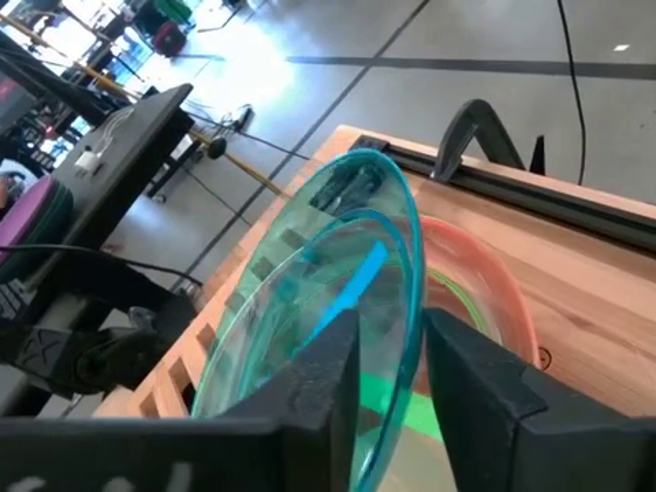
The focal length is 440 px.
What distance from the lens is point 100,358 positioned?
44.2 cm

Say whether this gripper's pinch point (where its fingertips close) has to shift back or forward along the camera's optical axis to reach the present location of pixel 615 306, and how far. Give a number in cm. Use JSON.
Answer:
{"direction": "forward", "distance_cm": 18.5}

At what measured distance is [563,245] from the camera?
0.343 meters

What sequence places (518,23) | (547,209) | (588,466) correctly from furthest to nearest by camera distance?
(518,23), (547,209), (588,466)

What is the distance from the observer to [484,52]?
2.041m

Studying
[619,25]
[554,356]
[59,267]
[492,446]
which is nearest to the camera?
[492,446]

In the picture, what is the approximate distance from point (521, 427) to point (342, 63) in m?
3.181

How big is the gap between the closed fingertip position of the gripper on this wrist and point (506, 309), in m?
0.049

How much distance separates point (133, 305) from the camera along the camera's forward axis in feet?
2.693

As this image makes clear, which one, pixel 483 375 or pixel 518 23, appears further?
pixel 518 23

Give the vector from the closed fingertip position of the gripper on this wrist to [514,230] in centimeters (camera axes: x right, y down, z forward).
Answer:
(14.7, -3.3, 27.2)

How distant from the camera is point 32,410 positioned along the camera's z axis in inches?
28.06

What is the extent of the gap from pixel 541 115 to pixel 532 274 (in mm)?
1475

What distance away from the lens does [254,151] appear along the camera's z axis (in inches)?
118.69

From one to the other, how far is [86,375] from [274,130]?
2752mm

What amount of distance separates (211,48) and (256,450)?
5.899 metres

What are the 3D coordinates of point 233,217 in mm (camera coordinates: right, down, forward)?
(-544, -161, 2598)

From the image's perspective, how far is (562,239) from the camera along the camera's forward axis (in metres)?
0.345

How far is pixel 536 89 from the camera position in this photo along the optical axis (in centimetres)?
168.0

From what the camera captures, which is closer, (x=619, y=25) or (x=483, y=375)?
(x=483, y=375)

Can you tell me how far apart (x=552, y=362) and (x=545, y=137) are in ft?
4.724

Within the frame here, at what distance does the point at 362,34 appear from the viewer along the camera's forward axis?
306.0cm

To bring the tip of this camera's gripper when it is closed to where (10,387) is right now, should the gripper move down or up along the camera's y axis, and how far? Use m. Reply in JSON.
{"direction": "down", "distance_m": 0.205}

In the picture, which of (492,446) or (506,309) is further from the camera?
(506,309)

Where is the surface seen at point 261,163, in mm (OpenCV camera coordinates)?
(-413, -521, 2827)

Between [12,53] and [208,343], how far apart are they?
0.685 m

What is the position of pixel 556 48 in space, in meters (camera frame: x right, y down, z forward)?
(0.930, -0.802, 1.739)
